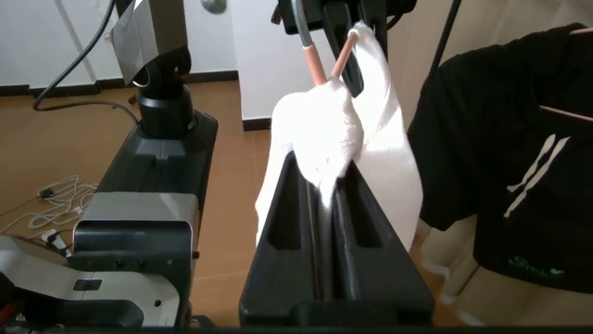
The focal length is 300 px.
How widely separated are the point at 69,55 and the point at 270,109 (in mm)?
1539

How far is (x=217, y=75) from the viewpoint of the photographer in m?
2.392

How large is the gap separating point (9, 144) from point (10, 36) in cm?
75.1

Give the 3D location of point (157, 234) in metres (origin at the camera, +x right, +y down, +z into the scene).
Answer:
(-0.184, 0.089, 0.392)

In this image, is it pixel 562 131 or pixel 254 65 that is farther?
pixel 254 65

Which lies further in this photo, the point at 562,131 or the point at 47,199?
the point at 47,199

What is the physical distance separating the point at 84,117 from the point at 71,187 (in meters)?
0.745

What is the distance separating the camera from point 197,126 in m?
0.533

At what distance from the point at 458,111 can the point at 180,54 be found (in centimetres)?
51.2

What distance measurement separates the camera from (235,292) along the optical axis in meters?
1.199

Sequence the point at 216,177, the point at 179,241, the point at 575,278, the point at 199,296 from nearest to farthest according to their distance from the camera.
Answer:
the point at 179,241
the point at 575,278
the point at 199,296
the point at 216,177

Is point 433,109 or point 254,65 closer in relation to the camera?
point 433,109

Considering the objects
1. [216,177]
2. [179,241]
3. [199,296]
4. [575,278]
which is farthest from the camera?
[216,177]

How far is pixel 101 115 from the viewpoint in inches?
84.98

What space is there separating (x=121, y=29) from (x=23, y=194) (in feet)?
5.899

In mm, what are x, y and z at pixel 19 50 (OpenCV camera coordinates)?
(-1956, -826, 2051)

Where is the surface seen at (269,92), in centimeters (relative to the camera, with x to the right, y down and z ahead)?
(-17.6, -48.3, 190.4)

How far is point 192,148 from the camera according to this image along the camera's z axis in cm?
49.9

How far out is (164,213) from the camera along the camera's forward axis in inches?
15.82

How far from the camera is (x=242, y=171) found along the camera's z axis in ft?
5.663

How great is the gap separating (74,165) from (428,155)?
6.463 feet

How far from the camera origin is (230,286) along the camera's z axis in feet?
4.009

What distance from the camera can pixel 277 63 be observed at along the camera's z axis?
1790mm
